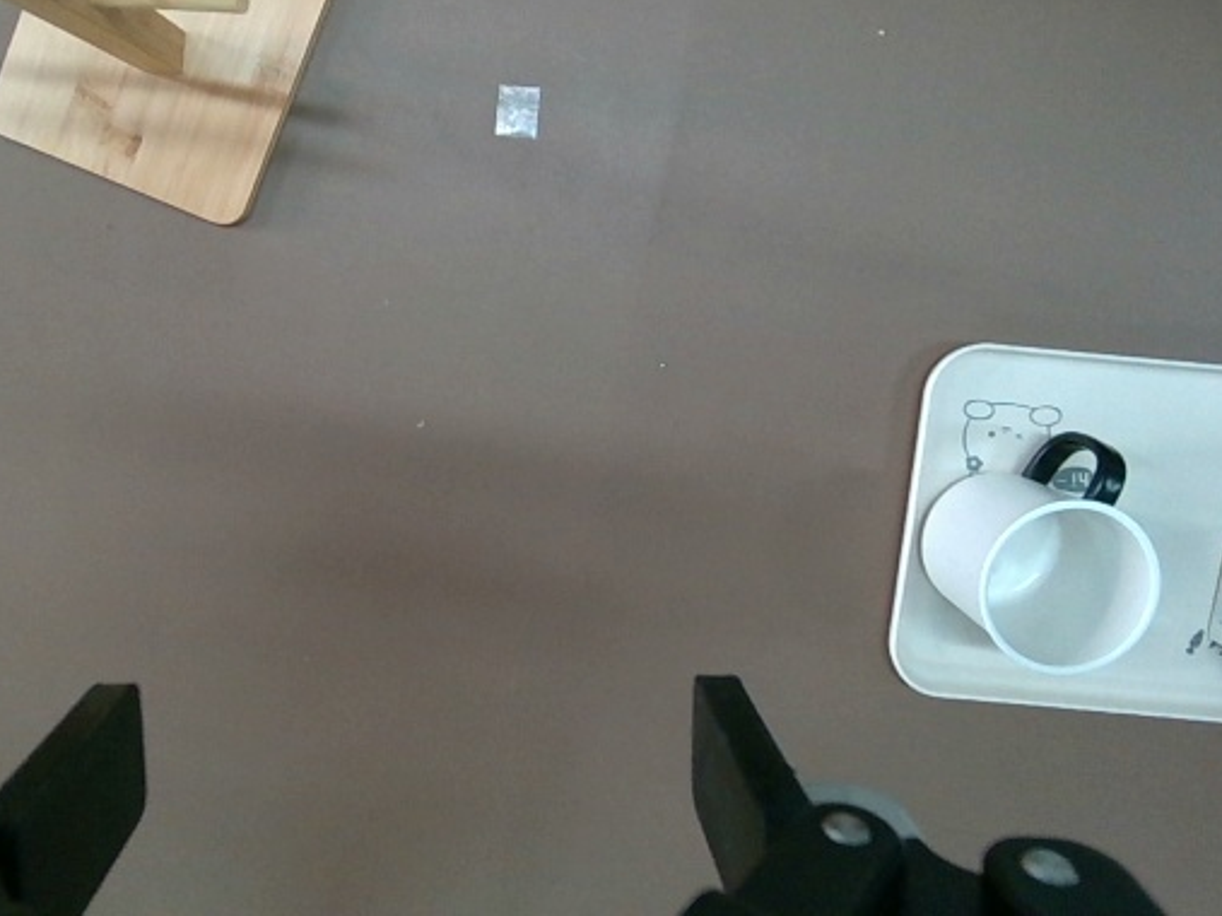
1. Width across the cup, please. Use cm. Leave out the unit.
9.6
2. Distance of the black handle from the lens? Use cm. Leave out the unit.
53.7
3. From the cup seen at (1056, 572), how far is the black handle seen at (1061, 447)? Use cm. Leave out the unit.
8.2
4. Give me the depth of the cup. Use cm. Leave out the unit.
55.9
